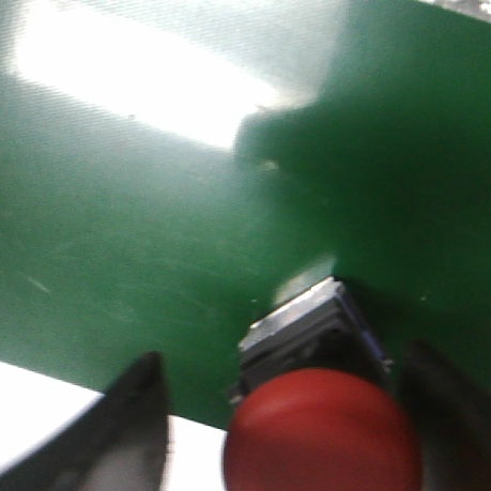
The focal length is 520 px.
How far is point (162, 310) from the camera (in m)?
0.175
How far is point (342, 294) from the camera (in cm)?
15.0
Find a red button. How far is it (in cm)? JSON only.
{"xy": [321, 443], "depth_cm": 8.6}
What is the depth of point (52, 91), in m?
0.164
